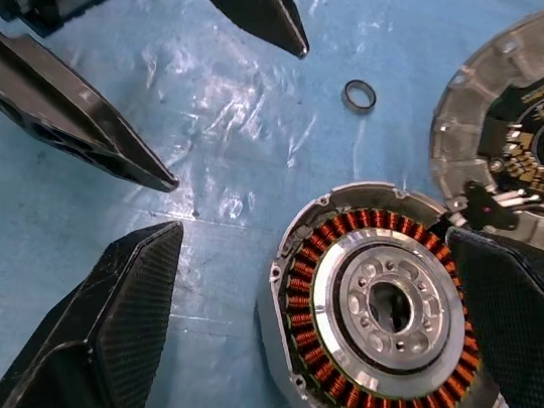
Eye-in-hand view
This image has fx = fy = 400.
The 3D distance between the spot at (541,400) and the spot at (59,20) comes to 15.9 cm.
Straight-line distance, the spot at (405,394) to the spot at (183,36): 19.2 cm.
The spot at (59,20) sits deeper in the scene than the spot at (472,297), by 3.5 cm.
